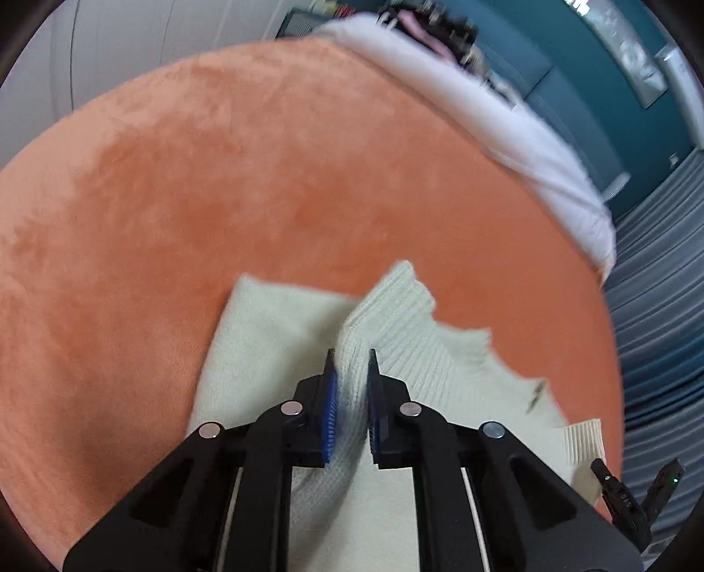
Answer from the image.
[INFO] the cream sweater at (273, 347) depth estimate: 15.3 centimetres
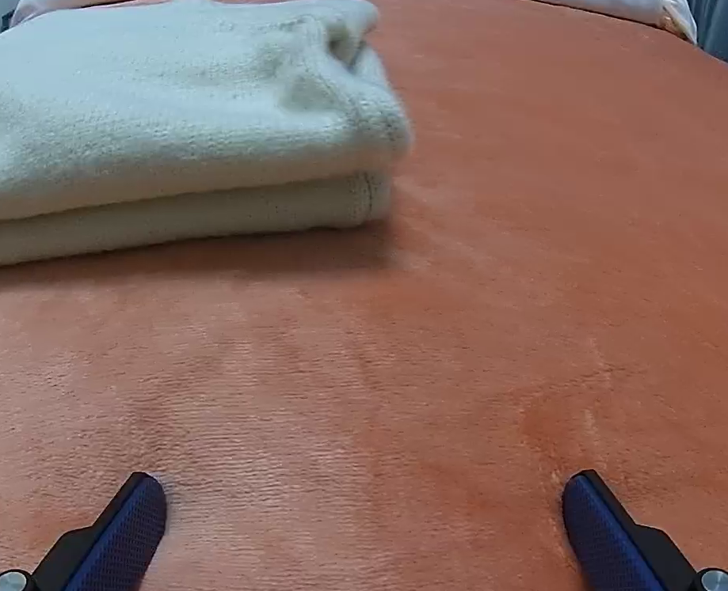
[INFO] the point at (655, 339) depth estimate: 14.0 centimetres
